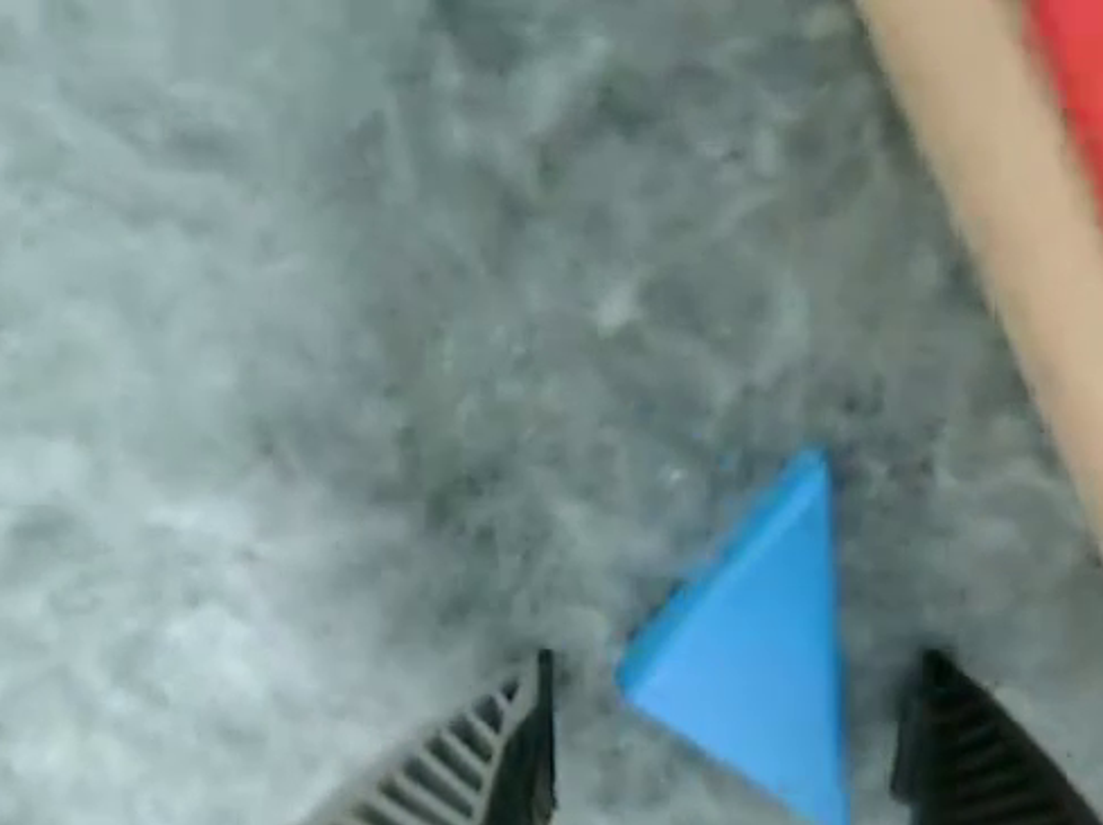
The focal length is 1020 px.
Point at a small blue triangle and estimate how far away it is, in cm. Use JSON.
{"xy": [759, 654], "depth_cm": 11.4}
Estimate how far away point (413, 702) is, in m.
0.124
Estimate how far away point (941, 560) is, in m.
0.116
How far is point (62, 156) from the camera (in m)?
0.102
